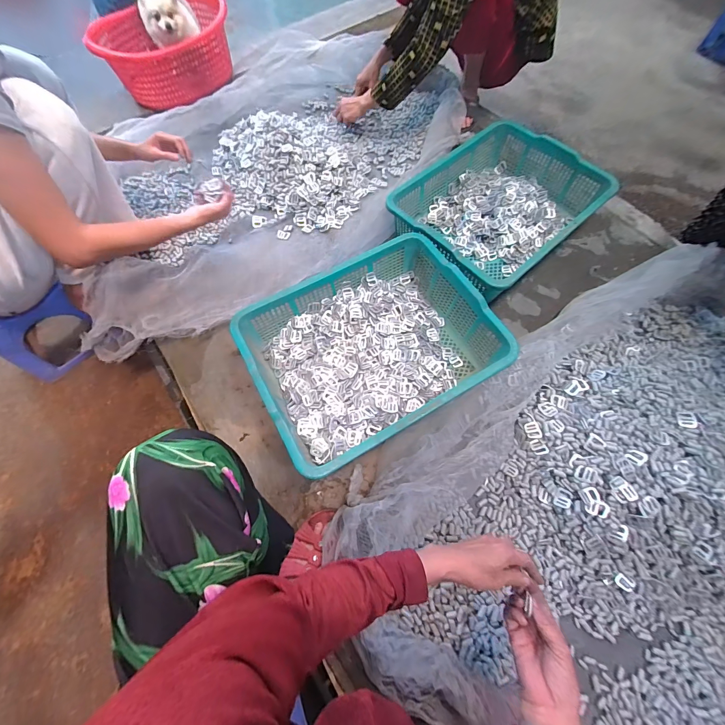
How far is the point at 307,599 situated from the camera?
32.8 centimetres

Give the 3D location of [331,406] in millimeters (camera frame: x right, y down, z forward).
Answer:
(-60, 86, 628)

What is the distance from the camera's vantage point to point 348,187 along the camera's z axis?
958 millimetres

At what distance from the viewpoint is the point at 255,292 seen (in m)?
0.831

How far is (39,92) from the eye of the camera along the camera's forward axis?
21.30 inches

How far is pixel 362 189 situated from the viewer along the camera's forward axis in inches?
38.17

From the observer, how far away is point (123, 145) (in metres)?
0.788

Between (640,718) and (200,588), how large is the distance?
703 mm

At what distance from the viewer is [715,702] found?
1.643 feet

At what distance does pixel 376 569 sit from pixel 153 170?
1.296 meters

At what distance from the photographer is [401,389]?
67.1 cm

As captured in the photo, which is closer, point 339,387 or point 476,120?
point 339,387

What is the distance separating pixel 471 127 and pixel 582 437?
3.389 ft

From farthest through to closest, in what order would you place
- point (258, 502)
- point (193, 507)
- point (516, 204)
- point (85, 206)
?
point (516, 204)
point (85, 206)
point (258, 502)
point (193, 507)

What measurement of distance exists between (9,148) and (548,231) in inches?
43.29

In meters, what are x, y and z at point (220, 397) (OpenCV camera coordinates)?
(-0.315, 0.077, 0.712)

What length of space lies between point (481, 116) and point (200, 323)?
113.6cm

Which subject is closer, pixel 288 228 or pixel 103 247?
pixel 103 247

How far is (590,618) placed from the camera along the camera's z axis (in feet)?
1.815

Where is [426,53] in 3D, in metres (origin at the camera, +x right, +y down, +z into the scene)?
(0.164, -0.793, 0.823)

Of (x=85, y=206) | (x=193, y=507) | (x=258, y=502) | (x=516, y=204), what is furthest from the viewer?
(x=516, y=204)

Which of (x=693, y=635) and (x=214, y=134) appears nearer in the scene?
(x=693, y=635)

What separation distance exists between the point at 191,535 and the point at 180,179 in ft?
3.702
